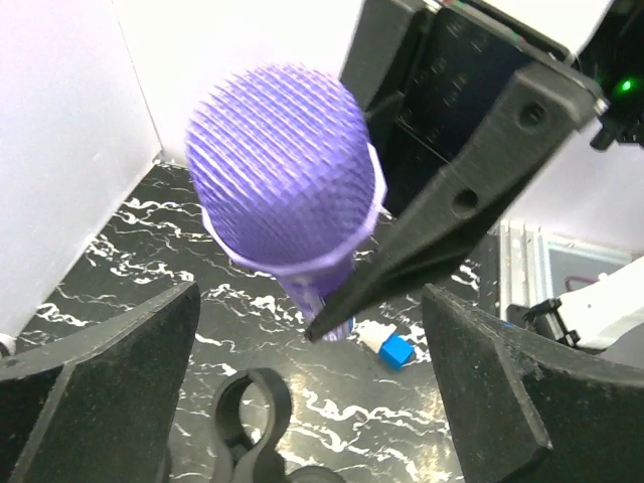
Input: Which is farther from the spot the photo was taken from, the spot at (391, 440) or the purple microphone at pixel (288, 180)? Return JSON.
Output: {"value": "spot at (391, 440)"}
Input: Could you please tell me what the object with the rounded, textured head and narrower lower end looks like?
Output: It looks like a purple microphone, possibly a toy one.
Input: Quick one: the spot at (463, 225) or the spot at (66, 34), which is farther out from the camera? Return JSON.
Output: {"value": "spot at (66, 34)"}
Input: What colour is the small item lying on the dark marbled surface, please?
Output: Blue and white
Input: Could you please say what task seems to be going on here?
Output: A robot gripper handling a microphone-like object
